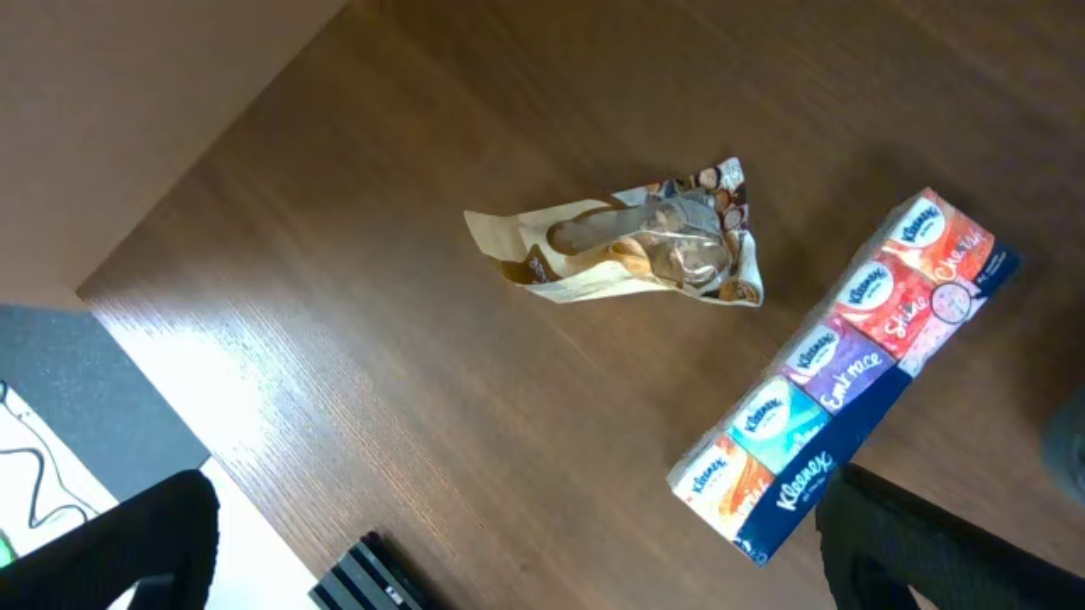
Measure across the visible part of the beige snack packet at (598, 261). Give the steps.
Actual size ≈ 17.4 cm
Edges: (510, 279), (748, 231)
Size in pixels = √((748 − 510)² + (279 − 231)²) = 243 px
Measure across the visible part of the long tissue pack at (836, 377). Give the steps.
Actual size ≈ 26.2 cm
Edges: (712, 524), (970, 219)
Size in pixels = √((970 − 712)² + (524 − 219)²) = 399 px
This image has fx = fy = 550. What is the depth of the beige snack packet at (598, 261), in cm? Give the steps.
Distance from the camera = focal length × actual size / size in pixels = 550 × 17.4 / 243 = 39.4 cm
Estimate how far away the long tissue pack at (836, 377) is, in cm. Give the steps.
Distance from the camera = focal length × actual size / size in pixels = 550 × 26.2 / 399 = 36.1 cm
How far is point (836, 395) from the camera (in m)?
0.35
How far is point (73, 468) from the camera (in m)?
1.41
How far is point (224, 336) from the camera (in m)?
0.48
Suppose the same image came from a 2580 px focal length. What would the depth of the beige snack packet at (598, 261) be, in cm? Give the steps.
Distance from the camera = focal length × actual size / size in pixels = 2580 × 17.4 / 243 = 184.7 cm
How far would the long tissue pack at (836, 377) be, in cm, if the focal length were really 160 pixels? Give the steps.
Distance from the camera = focal length × actual size / size in pixels = 160 × 26.2 / 399 = 10.5 cm
